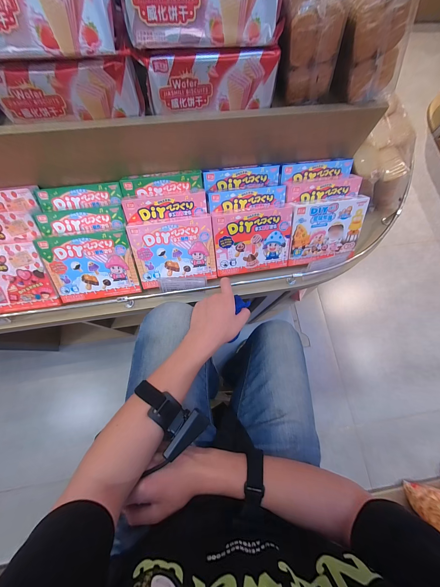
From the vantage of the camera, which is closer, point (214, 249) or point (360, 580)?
point (360, 580)

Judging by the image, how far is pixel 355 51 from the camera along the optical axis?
0.310 metres

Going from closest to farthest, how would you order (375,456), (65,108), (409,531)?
(409,531) < (65,108) < (375,456)

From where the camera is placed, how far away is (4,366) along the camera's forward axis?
3.544ft

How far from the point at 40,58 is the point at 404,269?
1.530 meters

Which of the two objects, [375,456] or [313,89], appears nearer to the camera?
[313,89]

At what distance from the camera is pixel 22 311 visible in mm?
448

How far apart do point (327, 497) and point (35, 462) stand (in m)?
1.240

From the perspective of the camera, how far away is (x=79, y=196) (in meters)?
0.418

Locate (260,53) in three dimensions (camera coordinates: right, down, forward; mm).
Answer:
(55, -330, 303)

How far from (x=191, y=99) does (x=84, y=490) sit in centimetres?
52.9

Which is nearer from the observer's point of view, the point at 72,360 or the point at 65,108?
the point at 65,108

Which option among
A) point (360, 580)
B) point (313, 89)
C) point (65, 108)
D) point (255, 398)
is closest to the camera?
point (360, 580)

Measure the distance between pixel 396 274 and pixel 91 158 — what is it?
143.0cm

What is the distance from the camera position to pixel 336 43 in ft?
0.987

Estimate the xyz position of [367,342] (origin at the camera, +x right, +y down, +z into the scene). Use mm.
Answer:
(717, 236, 1101)

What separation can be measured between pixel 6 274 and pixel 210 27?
19.59 inches

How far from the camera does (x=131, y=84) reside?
1.025 feet

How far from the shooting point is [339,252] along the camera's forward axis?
0.495 meters

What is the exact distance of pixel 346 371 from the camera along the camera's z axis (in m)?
1.051

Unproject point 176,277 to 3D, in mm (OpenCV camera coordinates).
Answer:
(-89, -34, 455)

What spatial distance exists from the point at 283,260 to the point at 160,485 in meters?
0.428

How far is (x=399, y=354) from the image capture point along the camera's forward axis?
42.62 inches
